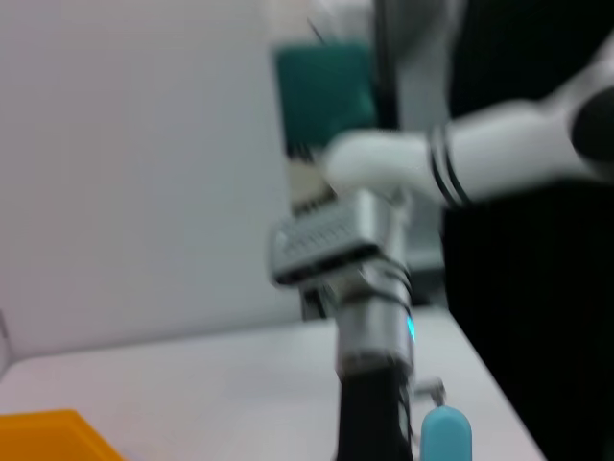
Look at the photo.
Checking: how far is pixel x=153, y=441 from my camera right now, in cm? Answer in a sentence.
It's about 62.3 centimeters away.
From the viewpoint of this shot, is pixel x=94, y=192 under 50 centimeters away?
No.
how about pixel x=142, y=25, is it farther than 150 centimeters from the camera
No.
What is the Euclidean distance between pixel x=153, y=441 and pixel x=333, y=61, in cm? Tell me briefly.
Roughly 121.3 centimeters in a straight line.
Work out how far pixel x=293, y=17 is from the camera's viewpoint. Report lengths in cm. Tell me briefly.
Depth: 228.3 centimeters.
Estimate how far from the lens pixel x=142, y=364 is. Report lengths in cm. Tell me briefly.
About 75.8 centimeters.
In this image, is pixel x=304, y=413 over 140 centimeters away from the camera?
No.
